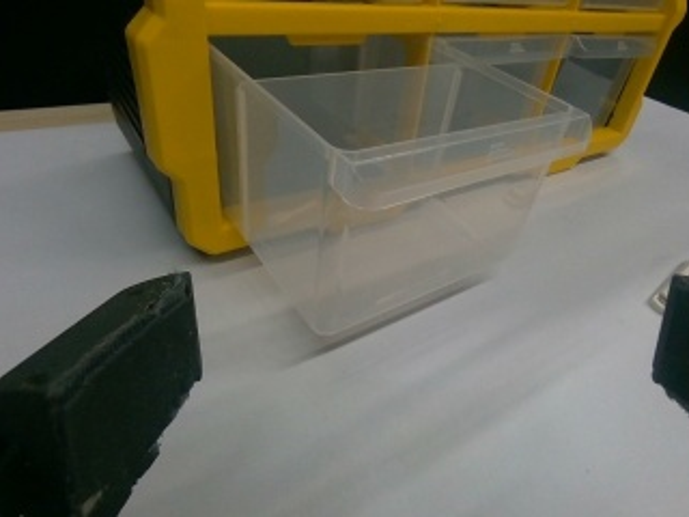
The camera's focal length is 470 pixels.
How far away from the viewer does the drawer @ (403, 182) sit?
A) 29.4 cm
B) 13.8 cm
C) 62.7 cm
B
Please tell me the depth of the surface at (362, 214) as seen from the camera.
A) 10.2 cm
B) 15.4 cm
B
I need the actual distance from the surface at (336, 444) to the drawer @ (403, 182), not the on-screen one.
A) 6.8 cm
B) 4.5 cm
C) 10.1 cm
C
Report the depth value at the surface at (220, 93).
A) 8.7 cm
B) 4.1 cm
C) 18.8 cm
C
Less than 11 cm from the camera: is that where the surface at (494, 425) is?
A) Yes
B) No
B
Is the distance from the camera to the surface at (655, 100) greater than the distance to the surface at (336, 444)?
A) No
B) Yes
B
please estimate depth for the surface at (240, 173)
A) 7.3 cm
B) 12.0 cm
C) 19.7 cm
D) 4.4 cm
C
